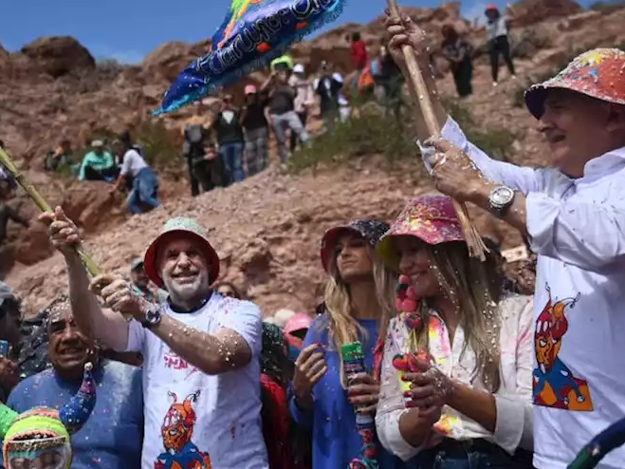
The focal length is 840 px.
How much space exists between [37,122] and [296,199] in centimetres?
1828

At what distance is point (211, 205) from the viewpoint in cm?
1228

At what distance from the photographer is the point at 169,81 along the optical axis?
86.5ft

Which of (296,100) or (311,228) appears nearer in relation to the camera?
(311,228)

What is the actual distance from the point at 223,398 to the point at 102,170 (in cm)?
1371

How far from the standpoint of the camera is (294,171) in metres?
12.3

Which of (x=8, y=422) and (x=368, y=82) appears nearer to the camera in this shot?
(x=8, y=422)

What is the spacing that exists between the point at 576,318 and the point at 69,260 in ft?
6.38

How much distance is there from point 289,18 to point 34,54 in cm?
3043

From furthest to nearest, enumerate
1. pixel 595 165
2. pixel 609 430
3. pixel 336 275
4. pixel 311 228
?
1. pixel 311 228
2. pixel 336 275
3. pixel 595 165
4. pixel 609 430

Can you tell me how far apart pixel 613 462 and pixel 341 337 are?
1.45 metres

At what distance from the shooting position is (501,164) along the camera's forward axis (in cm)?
321

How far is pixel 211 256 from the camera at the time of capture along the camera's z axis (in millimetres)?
3696

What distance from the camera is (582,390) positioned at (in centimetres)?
235

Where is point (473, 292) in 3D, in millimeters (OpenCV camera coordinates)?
(574, 207, 3102)

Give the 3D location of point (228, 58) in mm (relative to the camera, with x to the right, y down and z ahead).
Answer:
(-410, -856, 4016)

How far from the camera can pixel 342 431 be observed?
3.45 meters

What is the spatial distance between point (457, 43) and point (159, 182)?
6.70 metres

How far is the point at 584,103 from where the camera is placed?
8.34 feet

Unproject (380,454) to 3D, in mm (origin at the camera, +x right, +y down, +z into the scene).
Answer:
(258, 848, 3334)

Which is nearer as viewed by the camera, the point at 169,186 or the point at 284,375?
the point at 284,375

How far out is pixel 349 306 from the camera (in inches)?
146

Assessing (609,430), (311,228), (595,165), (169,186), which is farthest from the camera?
(169,186)
